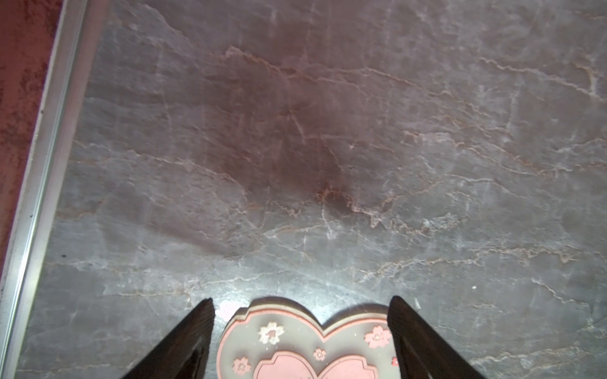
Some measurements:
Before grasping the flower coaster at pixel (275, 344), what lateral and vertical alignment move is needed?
It needs 1.4 cm left and 4.5 cm down.
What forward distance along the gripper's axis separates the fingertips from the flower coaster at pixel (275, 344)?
1.3 cm or so.
